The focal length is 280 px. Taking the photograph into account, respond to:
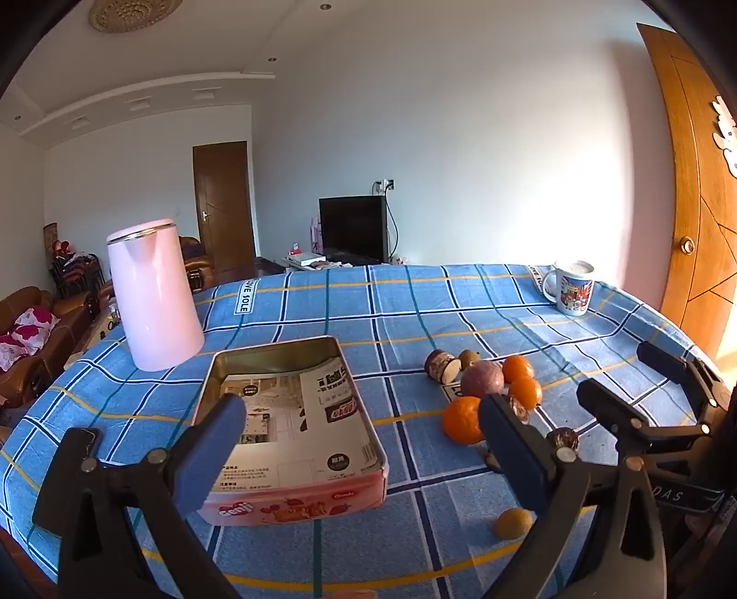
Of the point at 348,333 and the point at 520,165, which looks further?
the point at 520,165

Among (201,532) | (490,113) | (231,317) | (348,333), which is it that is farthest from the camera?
(490,113)

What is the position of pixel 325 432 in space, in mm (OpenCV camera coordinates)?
(-33, 111, 249)

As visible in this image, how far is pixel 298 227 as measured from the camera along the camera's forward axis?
2995 millimetres

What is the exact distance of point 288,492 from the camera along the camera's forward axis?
0.147 m

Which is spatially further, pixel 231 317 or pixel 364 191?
pixel 364 191

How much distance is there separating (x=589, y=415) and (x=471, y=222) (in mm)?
1348

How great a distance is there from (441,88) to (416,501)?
178.7 cm

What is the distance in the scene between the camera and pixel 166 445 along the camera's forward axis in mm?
212

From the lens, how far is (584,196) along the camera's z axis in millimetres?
847

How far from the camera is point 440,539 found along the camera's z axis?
0.143 m

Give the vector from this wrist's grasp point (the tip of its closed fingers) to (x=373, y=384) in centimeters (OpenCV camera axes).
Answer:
(1.5, 4.5, 18.7)

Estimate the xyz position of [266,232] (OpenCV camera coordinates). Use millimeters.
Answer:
(-1412, -1229, 3915)

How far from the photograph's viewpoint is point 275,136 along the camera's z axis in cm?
292.1

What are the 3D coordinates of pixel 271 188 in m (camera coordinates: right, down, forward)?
(-1.196, -1.704, 3.375)

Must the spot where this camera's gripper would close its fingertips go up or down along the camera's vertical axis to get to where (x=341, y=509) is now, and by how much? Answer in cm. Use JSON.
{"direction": "down", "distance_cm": 10.3}

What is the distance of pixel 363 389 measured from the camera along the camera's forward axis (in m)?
0.309

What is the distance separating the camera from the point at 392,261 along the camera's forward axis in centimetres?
181.6

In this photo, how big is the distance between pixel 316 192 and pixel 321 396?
102.18 inches

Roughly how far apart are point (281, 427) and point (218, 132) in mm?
4696

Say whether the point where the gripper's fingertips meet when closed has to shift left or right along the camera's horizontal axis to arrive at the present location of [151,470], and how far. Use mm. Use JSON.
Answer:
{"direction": "left", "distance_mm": 59}

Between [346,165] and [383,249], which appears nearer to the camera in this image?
[383,249]

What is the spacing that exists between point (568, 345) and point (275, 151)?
3.700 meters

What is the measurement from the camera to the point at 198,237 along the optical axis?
363.2 centimetres

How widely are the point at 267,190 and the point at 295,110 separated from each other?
4.333ft

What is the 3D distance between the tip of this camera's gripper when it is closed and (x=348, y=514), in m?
0.119

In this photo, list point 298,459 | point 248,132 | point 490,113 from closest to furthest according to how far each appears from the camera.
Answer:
point 298,459 → point 490,113 → point 248,132
